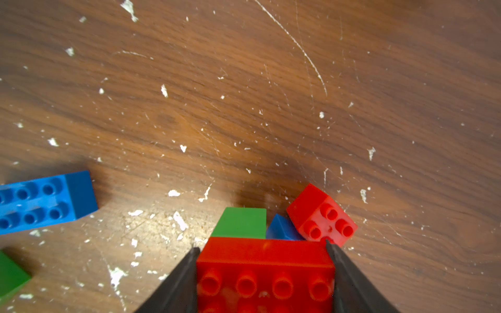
From the fingertips, how far forward (along the gripper axis) is the green square brick at x=242, y=222?
(A) 0.9 inches (B) 6.1 inches (C) 3.2 inches (D) 1.7 inches
Answer: A
gripper has to go left to reach the small blue brick at x=282, y=230?
(A) Yes (B) No
Answer: B
am i left of the green square brick at x=242, y=222
(A) Yes (B) No
Answer: B
Tell me whether the jaws would still fall short of the small blue brick at x=282, y=230 once pushed 0.63 inches along their axis.
(A) Yes (B) No
Answer: A
